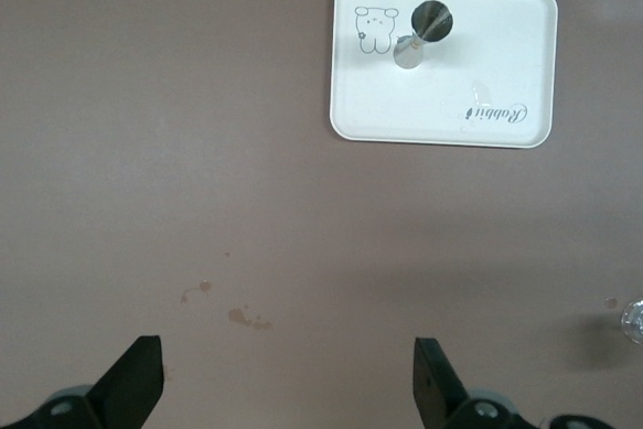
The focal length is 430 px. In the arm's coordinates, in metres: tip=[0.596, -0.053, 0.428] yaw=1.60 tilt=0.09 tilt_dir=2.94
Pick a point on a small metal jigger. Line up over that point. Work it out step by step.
Small metal jigger: at (432, 20)
Going straight down, the gripper lands at: (301, 247)
Offset right in the image: about 0.154 m
Offset up in the image: about 0.263 m
Image right, in the arm's axes = (cos(yaw), sin(yaw)) = (cos(1.60), sin(1.60)) = (-0.029, 1.000)
Image up, in the arm's axes = (-sin(yaw), cos(yaw)) = (-1.000, -0.029)
Move = offset right * image right + offset up * image up = 0.154 * (-0.029, 1.000) + 0.263 * (-1.000, -0.029) = (-0.267, 0.146) m
Goal = tip + move = (0.596, -0.053) + (-0.267, 0.146) = (0.329, 0.093) m
Distance to move = sqrt((-0.267)^2 + 0.146^2) = 0.304 m
Lined up already (within 0.02 m)? 0.304 >= 0.02, so no
